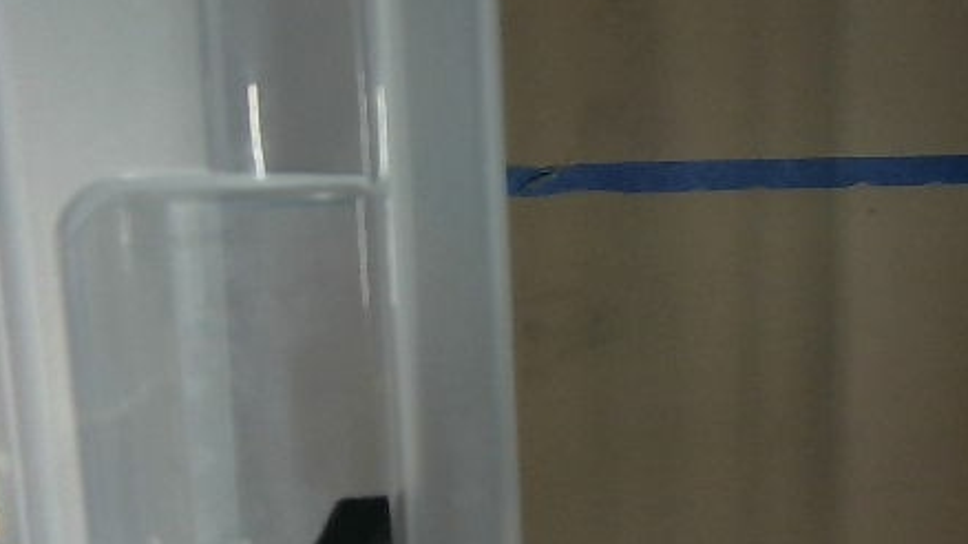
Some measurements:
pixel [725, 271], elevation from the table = 0.0 cm.
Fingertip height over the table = 16.6 cm.
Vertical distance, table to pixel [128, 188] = 1.5 cm.
